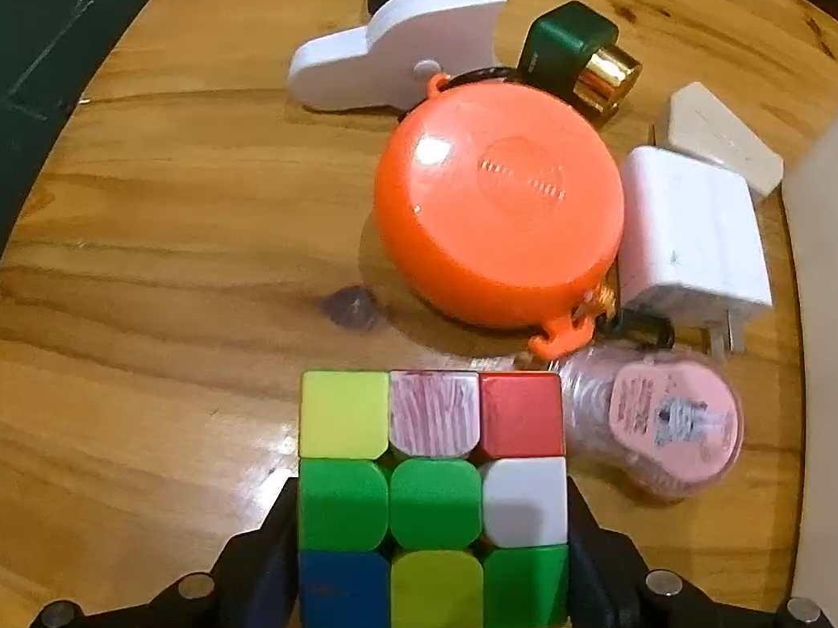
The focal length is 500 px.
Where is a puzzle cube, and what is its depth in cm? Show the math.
Position in the image: (433, 505)
Edge pixels: (389, 505), (481, 505)
Size in the image = 481 - 389 = 92 px
True size ≈ 1.8 cm
Distance from the camera = focal length * true size / size in the image = 500 * 1.8 / 92 = 9.8 cm
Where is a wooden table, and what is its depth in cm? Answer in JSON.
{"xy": [167, 275], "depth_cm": 15.9}
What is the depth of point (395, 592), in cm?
8.7
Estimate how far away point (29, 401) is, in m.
0.143
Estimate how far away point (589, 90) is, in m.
0.172
